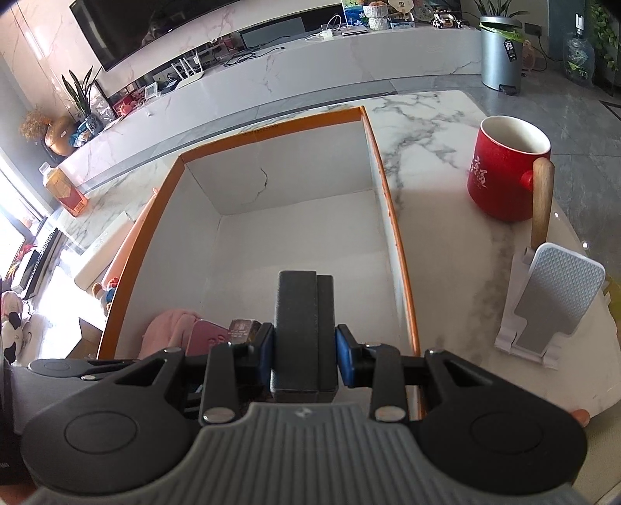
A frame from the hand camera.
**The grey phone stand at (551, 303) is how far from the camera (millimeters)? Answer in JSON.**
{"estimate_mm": 155}

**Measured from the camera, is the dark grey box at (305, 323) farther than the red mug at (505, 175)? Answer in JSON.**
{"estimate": false}

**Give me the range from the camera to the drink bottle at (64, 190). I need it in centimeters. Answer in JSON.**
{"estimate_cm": 55.1}

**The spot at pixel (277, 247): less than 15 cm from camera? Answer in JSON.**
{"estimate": false}

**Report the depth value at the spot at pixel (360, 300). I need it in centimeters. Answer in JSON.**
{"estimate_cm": 26.8}

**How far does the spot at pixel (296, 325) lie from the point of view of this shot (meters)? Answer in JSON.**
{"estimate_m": 0.134}

